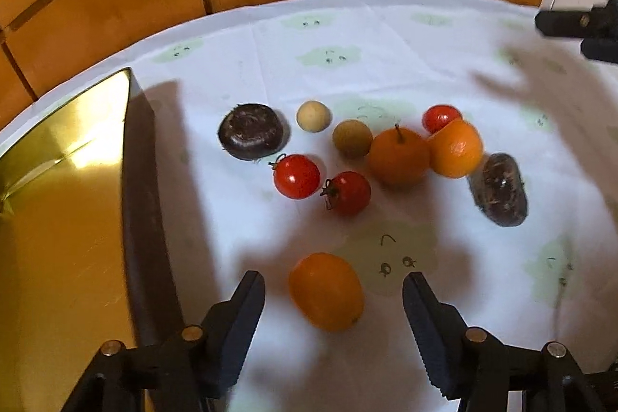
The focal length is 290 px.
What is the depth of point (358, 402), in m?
0.121
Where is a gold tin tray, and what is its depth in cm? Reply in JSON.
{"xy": [102, 288], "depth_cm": 14.5}
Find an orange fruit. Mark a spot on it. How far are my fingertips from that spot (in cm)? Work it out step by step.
Where the fingertips would meet: at (332, 275), depth ~ 13.1 cm
Orange fruit: at (323, 284), depth ~ 13.0 cm
Forward = object depth - fingertip depth = 13.0 - 13.1 = -0.1 cm
Right of the fingertips ~ -0.4 cm
Down from the fingertips ~ 0.4 cm
Total distance = sqrt(forward**2 + right**2 + down**2) = sqrt((-0.1)**2 + (-0.4)**2 + 0.4**2) = 0.6 cm
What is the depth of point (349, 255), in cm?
16.6
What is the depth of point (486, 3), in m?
0.423
